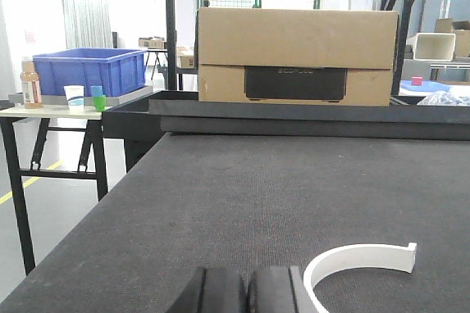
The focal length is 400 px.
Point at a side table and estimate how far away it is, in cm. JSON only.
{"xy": [43, 112], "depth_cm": 140.3}
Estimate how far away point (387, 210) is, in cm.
56.7
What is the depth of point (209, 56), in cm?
94.3
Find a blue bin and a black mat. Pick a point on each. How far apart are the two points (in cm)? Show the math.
Blue bin: at (88, 70), depth ≈ 147.5 cm
Black mat: at (231, 188), depth ≈ 64.0 cm
Gap in the image plane ≈ 67.3 cm
Depth gap = 147.5 - 64.0 = 83.5 cm
Total distance = sqrt(gap in the image plane^2 + depth gap^2) = sqrt(67.3^2 + 83.5^2) = 107.2 cm
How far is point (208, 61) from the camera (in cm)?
94.5
